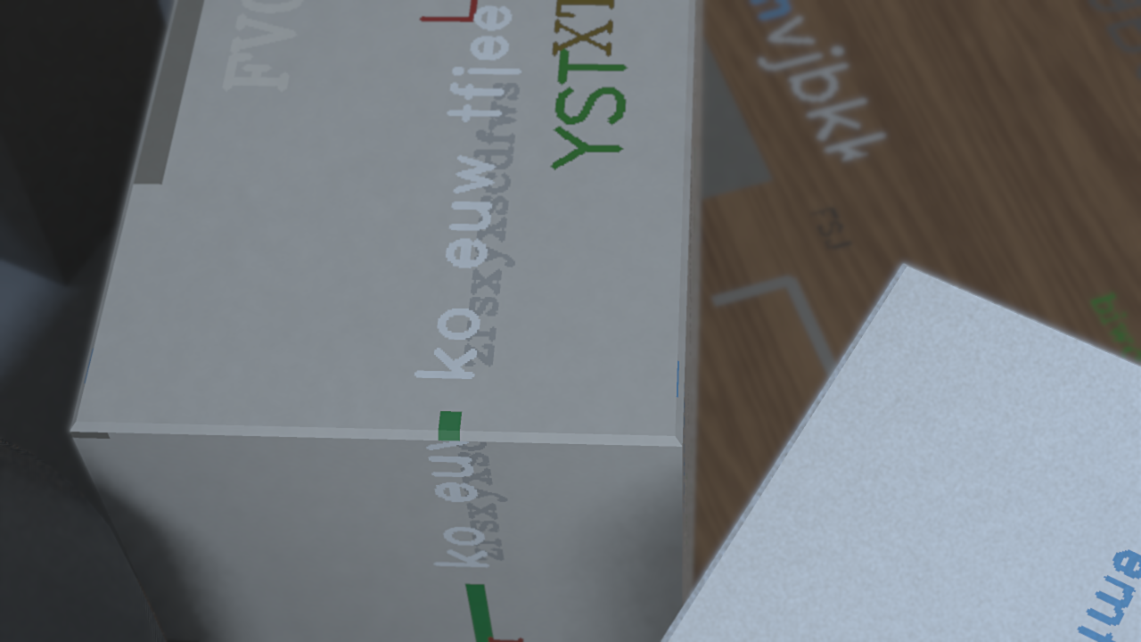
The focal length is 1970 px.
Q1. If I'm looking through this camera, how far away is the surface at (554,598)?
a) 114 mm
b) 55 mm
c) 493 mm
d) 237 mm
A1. d

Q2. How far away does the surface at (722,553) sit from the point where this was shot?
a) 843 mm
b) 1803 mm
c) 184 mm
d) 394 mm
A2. c

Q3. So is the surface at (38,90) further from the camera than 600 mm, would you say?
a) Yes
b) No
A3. b

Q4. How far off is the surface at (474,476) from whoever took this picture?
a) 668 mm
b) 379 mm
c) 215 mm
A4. c

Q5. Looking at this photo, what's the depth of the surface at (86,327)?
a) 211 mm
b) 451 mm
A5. b

